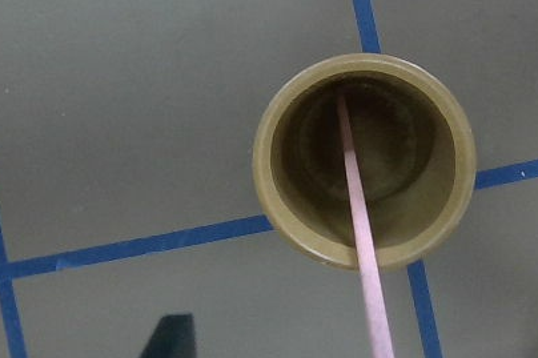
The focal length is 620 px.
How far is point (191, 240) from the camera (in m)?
0.356
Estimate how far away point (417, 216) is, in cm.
25.5
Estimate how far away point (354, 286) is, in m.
0.353
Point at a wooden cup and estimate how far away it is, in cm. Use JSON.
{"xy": [269, 172], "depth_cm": 23.0}
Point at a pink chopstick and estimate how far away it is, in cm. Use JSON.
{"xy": [365, 278], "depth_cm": 21.0}
